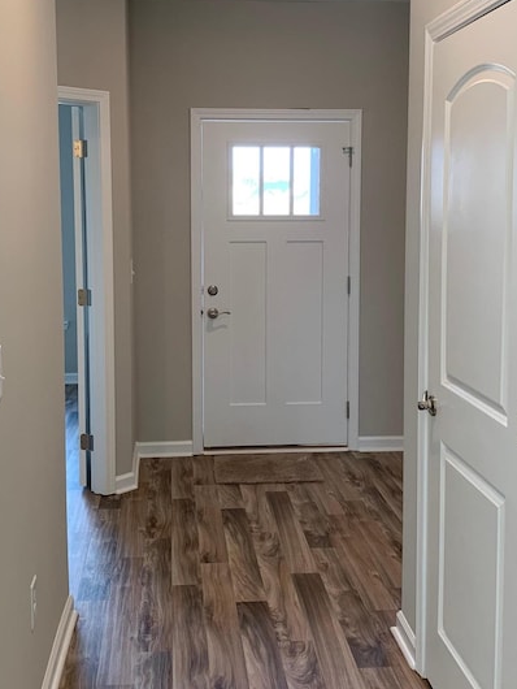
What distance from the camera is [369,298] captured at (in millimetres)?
4705

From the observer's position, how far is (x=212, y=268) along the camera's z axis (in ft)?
15.1

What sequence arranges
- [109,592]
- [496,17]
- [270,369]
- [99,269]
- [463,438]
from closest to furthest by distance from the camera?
[496,17] → [463,438] → [109,592] → [99,269] → [270,369]

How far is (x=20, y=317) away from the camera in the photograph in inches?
78.4

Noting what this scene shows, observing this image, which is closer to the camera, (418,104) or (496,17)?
(496,17)

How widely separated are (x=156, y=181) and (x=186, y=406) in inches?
53.1

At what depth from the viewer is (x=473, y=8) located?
1921 mm

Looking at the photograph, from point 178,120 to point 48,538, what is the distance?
2.74 meters

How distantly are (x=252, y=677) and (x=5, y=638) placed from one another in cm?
101

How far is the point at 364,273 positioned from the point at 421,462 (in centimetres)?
233

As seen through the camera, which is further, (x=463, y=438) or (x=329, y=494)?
(x=329, y=494)

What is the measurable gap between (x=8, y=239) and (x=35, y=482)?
0.76 m

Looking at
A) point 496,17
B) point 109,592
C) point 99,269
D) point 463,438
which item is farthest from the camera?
point 99,269

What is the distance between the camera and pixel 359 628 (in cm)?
286

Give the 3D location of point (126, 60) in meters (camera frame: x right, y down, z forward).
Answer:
(-0.68, -1.47, 3.92)

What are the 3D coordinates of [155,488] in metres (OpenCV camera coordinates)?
(-0.56, 0.77, 4.23)

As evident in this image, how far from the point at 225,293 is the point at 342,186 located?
95 centimetres

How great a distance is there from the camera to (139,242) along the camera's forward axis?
4.49 meters

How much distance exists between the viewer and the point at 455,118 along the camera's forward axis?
6.94ft

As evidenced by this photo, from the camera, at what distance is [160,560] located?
11.1 ft

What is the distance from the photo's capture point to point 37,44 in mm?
2225

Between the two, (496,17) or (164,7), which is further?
(164,7)

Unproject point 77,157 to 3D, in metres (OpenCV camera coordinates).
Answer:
(-0.92, -0.94, 3.85)
